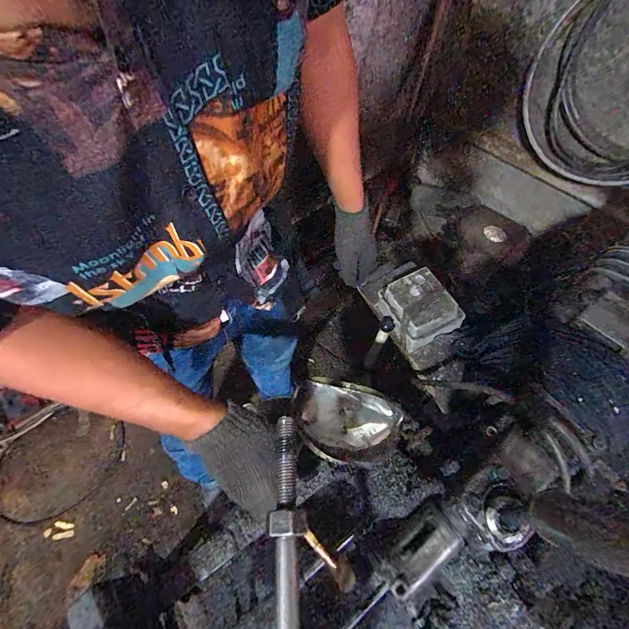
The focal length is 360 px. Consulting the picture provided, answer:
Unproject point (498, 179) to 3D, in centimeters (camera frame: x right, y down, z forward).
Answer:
(73.0, -53.6, 144.1)

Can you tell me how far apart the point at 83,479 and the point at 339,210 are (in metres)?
1.22

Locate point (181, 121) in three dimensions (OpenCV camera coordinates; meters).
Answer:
(-0.079, -0.114, 0.215)

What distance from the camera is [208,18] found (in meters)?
0.19

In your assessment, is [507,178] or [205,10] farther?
[507,178]

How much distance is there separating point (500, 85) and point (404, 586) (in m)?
1.46

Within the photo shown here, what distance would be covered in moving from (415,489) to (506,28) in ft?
4.74

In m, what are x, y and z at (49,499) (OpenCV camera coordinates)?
(-0.841, 0.588, 1.152)

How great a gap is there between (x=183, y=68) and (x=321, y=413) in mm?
419

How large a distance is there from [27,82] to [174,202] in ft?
0.33

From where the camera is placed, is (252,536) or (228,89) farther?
(252,536)

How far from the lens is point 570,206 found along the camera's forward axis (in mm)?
1207

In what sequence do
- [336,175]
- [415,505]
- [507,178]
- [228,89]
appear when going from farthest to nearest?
[507,178] → [336,175] → [415,505] → [228,89]

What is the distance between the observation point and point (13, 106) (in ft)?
0.54

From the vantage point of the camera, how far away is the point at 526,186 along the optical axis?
4.444 ft

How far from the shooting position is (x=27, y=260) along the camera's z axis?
0.23 m

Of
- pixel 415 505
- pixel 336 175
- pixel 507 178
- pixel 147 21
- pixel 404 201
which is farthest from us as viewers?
pixel 404 201

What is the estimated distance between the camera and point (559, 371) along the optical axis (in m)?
0.53

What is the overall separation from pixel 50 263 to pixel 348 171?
37.7cm

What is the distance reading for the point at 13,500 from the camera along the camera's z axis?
1.14 m

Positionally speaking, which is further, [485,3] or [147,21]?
[485,3]

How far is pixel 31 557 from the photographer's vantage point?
3.534 feet

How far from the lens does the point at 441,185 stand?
156.7 cm
